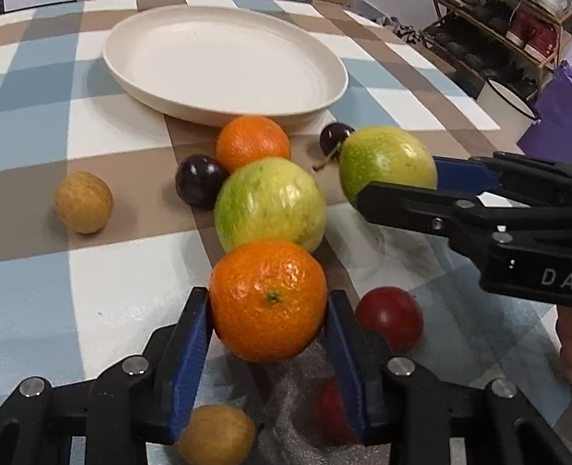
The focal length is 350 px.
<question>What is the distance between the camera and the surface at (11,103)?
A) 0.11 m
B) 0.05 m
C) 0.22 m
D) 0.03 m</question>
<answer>C) 0.22 m</answer>
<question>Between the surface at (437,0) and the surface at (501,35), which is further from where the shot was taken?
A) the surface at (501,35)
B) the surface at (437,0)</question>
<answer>B) the surface at (437,0)</answer>
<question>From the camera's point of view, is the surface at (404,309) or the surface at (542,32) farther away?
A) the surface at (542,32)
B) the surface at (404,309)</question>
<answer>A) the surface at (542,32)</answer>
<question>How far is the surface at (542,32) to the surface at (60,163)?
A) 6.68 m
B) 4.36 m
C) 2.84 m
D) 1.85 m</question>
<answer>D) 1.85 m</answer>
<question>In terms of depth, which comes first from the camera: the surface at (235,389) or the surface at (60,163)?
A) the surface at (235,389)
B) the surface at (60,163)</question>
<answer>A) the surface at (235,389)</answer>
